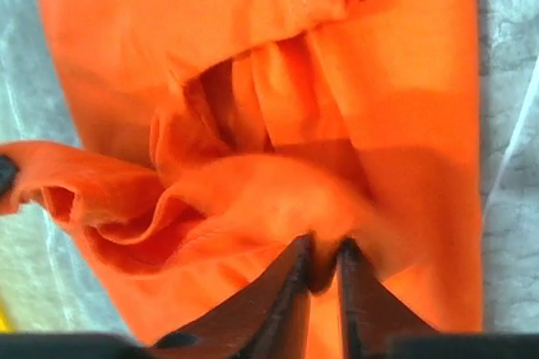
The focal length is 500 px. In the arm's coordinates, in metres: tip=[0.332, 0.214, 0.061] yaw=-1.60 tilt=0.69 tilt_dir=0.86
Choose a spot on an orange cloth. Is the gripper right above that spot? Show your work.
Orange cloth: pixel (264, 45)
Spot straight below the gripper: (351, 225)
Error right in the image ≈ -0.042 m
Error up in the image ≈ 0.051 m
Image right, in the arm's axes = (cos(yaw), sin(yaw)) = (cos(-1.60), sin(-1.60)) = (-0.029, -1.000)
Image up, in the arm's axes = (-sin(yaw), cos(yaw)) = (1.000, -0.029)
Move = error right × image right + error up × image up = -0.042 × (-0.029, -1.000) + 0.051 × (1.000, -0.029) = (0.052, 0.041) m
Goal = tip + move = (0.332, 0.214) + (0.052, 0.041) = (0.384, 0.255) m
Length of the move = √(0.052² + 0.041²) = 0.066 m
Lined up (within 0.02 m)? 0.066 ≥ 0.02, so no
